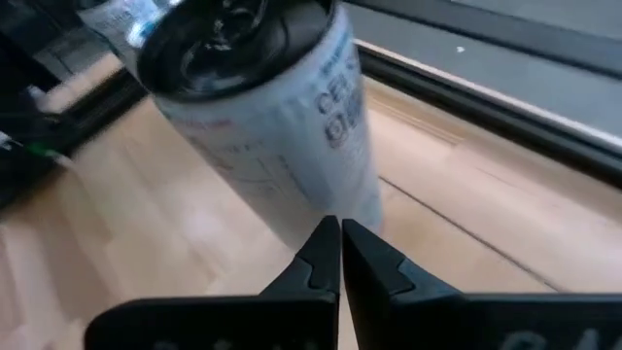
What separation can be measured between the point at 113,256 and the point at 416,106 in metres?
0.328

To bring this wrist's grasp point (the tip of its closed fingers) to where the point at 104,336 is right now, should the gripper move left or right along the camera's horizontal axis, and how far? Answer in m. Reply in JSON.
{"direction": "left", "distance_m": 0.034}

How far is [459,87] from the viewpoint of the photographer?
282 millimetres

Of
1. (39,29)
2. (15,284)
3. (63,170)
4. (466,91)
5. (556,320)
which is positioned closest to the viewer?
(556,320)

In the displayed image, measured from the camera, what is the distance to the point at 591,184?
0.224 meters

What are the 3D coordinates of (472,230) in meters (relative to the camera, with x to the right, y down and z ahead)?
(0.113, 0.041, 0.227)

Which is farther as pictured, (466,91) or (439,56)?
(439,56)

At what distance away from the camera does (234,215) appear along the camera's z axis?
0.292 meters

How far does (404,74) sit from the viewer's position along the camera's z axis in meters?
0.313

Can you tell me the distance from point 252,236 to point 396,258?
218 millimetres

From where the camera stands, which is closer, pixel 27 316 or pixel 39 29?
pixel 27 316

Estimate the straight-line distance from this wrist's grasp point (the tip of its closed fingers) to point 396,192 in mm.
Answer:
156

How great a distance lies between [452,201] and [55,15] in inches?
144.39

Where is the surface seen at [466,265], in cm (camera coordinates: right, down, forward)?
(10.0, 6.1, 20.9)

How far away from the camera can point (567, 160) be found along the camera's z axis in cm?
23.3

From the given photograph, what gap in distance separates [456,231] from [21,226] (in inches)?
18.07

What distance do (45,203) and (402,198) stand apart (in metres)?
0.409

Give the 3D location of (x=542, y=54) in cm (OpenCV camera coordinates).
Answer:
(98.4, -52.3, 135.5)

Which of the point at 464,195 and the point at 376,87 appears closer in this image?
the point at 464,195

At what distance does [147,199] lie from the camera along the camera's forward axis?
0.330m

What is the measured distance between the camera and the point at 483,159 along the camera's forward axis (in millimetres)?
256

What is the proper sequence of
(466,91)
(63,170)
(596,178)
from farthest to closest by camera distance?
(63,170)
(466,91)
(596,178)

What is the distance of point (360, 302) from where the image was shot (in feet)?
0.260

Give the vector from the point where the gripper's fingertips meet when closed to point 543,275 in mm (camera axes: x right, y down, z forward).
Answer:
(138, 47, 94)

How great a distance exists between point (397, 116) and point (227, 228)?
0.629ft

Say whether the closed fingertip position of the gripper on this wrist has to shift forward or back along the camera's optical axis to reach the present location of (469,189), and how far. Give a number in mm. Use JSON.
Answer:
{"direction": "forward", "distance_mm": 137}

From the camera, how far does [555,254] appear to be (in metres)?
0.208
